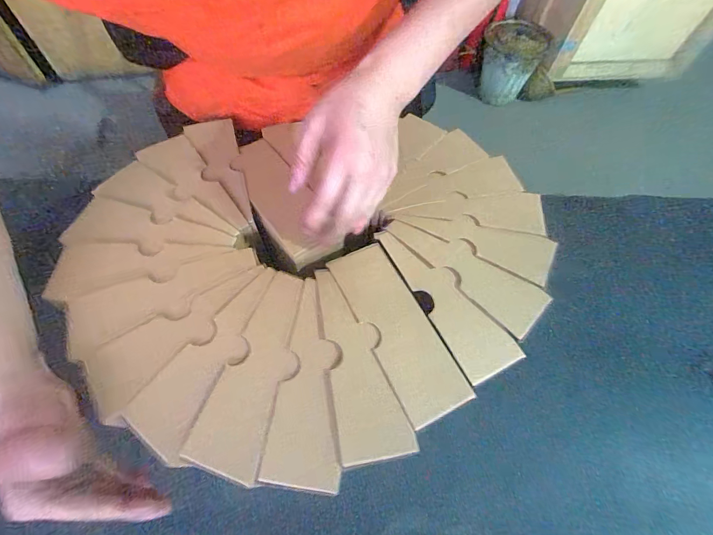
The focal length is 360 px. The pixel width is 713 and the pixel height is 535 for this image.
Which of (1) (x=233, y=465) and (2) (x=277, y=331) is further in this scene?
(2) (x=277, y=331)

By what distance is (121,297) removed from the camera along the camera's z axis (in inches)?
11.97

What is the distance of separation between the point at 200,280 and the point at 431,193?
0.811 ft

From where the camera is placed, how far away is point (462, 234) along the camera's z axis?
1.180 ft

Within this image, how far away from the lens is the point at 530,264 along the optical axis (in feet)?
1.124

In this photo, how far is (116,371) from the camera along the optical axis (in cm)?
28.0

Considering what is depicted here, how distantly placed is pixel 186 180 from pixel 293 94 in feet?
0.515

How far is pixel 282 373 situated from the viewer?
0.283m

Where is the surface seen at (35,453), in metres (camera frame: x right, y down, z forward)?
(-0.206, 0.120, 0.230)

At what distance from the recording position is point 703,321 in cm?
50.2

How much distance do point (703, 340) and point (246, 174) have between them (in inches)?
24.58

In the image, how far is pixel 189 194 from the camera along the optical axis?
0.368 meters

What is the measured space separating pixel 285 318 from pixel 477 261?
188 millimetres

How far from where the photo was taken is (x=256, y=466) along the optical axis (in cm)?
25.3

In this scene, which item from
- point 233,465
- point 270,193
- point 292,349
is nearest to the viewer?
point 233,465

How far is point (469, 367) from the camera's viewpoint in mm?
295

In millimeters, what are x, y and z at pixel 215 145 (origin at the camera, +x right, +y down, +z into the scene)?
(-159, -138, 400)

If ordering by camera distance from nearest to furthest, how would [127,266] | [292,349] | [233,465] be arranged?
[233,465] → [292,349] → [127,266]

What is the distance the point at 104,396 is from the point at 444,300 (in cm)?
28.4

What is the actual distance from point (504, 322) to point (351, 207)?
16.9 centimetres

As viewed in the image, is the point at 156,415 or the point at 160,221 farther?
the point at 160,221

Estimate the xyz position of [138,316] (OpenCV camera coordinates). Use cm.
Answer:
(-18.2, 4.1, 29.7)
